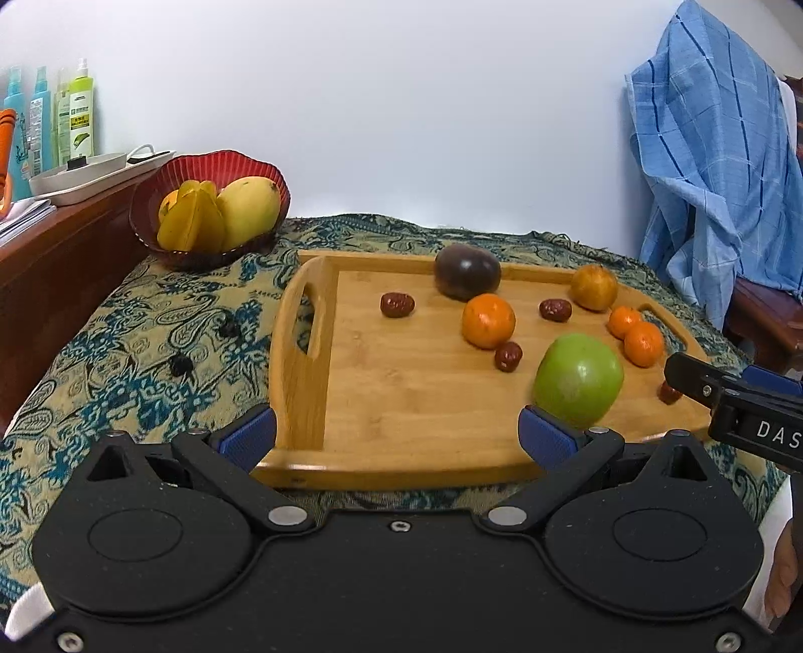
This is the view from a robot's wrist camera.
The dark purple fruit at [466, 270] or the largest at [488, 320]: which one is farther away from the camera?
The dark purple fruit.

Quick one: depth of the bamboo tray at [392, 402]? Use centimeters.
23.2 cm.

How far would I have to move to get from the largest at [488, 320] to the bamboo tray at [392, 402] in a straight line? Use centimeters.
9.5 cm.

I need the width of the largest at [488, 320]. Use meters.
0.041 m.

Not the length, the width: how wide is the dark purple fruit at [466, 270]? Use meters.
0.064 m.

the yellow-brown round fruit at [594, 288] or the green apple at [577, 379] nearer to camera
The green apple.

